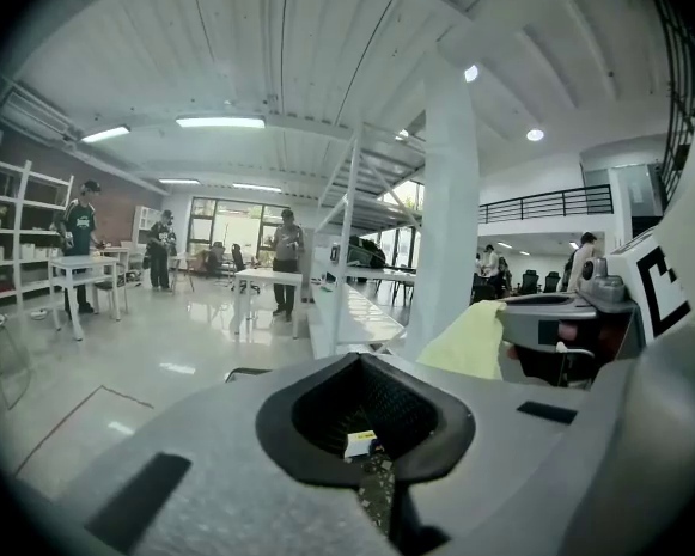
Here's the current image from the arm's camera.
> The spot at <241, 166> — depth?
3.29 m.
> Let me know the depth of the spot at <407, 330>.
1.04 m.
> Report the point-to-point distance between the spot at <302, 144> and the spot at <331, 142>.
0.53 m.
> Guess how far the spot at <331, 142> is from the lens.
2.48 m.
> Judging by depth only, is the spot at <302, 144> nearer to the viewer than the spot at <383, 260>?
No.
> Quick one: depth of the spot at <245, 244>?
4.44 m.
> What's the distance from my viewpoint to the spot at <402, 171>?
1.32 m.
